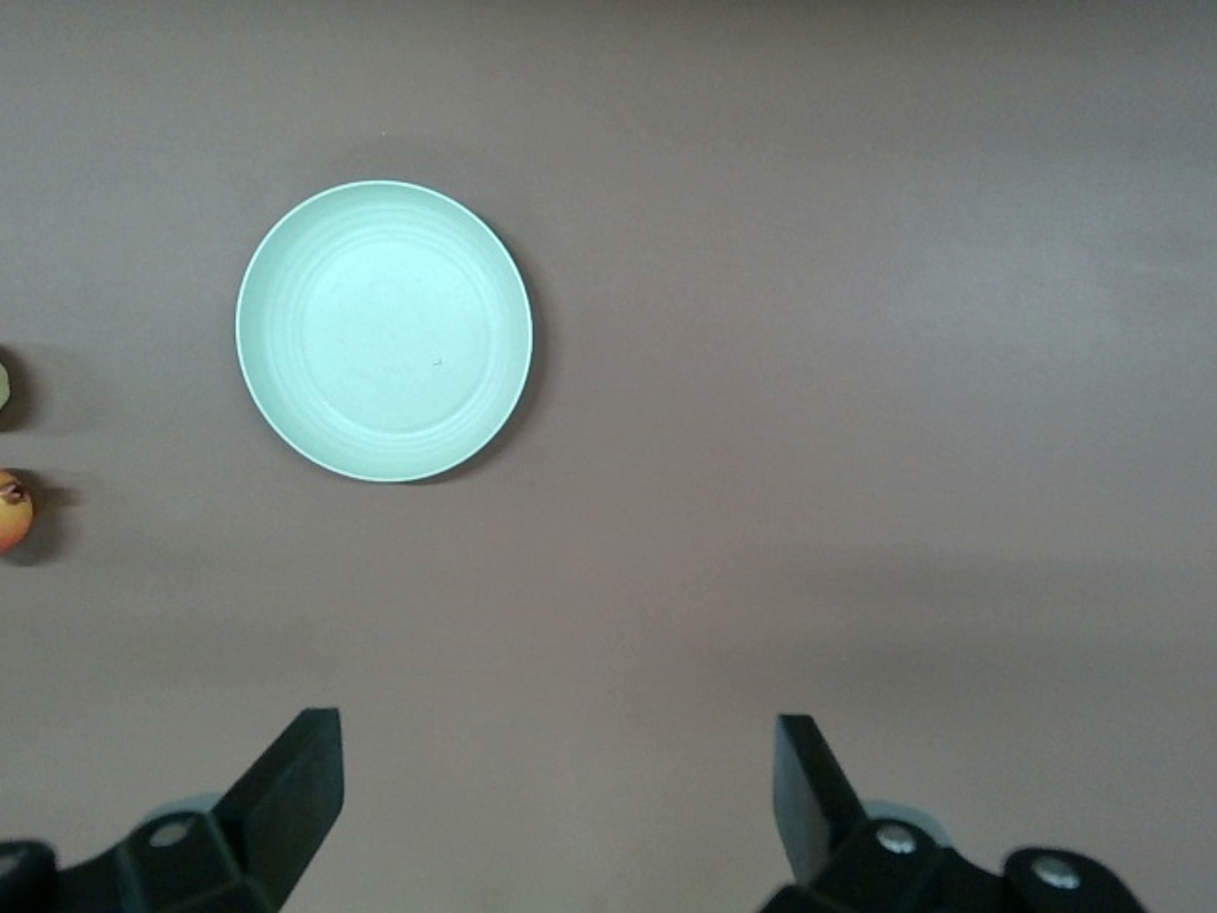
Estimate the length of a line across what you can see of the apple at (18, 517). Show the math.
Actual span: about 5.2 cm
Endpoints: (18, 478), (18, 544)
Apparent span = 544 - 478 = 66 px
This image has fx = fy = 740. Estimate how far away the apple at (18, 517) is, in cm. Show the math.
Depth = focal length * actual span / apparent span = 740 * 5.2 / 66 = 58.3 cm
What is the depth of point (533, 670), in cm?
61.1
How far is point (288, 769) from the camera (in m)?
0.12
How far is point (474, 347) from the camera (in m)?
0.57
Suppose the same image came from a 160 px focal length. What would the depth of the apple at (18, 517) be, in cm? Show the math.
Depth = focal length * actual span / apparent span = 160 * 5.2 / 66 = 12.6 cm
